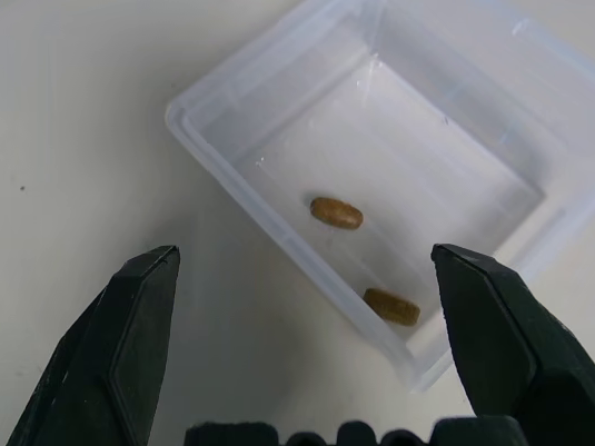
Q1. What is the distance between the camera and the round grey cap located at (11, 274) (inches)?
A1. I don't see any round grey cap in this image.

Q2. distance camera the box located at (257, 125)
Use inches.
A2. 6.9 in

